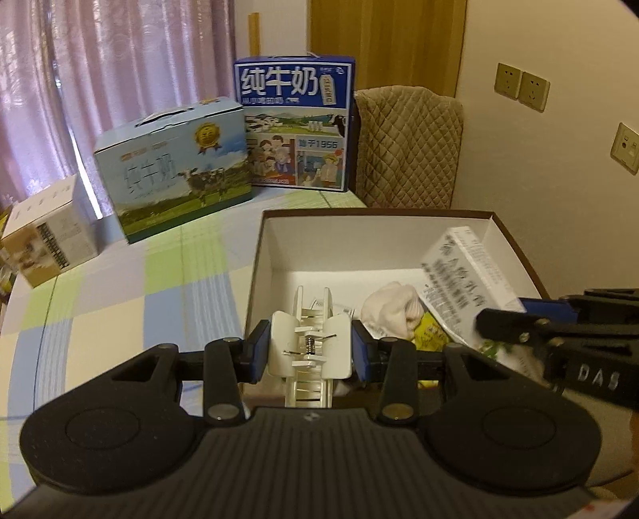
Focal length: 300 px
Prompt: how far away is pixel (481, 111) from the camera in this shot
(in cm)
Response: Roughly 71.0cm.

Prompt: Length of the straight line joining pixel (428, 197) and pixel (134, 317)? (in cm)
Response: I get 85.3cm.

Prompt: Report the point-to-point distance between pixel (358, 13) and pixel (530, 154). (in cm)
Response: Close to 56.6cm.

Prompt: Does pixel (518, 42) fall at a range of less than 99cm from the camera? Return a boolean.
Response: True

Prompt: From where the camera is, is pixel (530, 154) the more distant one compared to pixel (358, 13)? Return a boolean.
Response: True

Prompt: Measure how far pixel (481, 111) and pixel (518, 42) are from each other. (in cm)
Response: Close to 26.5cm.

